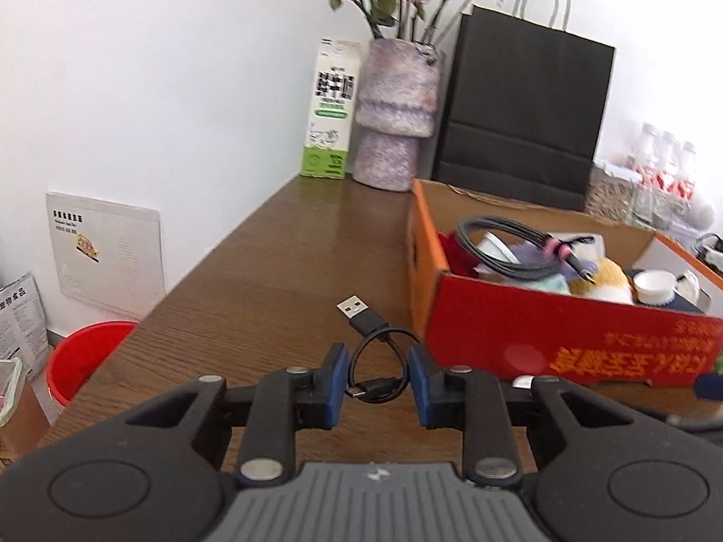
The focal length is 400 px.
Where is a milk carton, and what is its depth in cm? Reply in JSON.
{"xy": [333, 111], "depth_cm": 61.6}
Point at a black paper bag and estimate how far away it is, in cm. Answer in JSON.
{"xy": [525, 105], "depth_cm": 57.6}
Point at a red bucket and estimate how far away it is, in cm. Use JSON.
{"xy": [84, 357], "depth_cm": 80.8}
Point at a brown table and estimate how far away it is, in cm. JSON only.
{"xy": [255, 292], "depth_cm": 30.4}
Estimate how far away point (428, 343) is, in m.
0.232
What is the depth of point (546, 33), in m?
0.536
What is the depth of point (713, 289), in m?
0.314
